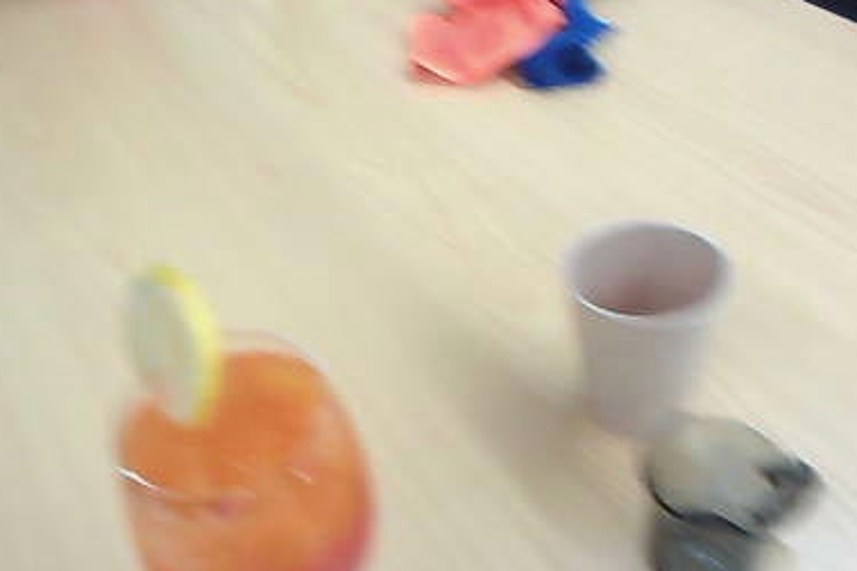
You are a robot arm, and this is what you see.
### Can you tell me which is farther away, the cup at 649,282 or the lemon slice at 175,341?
cup

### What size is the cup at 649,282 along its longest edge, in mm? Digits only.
103

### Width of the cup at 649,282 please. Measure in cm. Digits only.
6.2

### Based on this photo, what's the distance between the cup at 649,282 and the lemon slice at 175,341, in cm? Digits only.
28.6

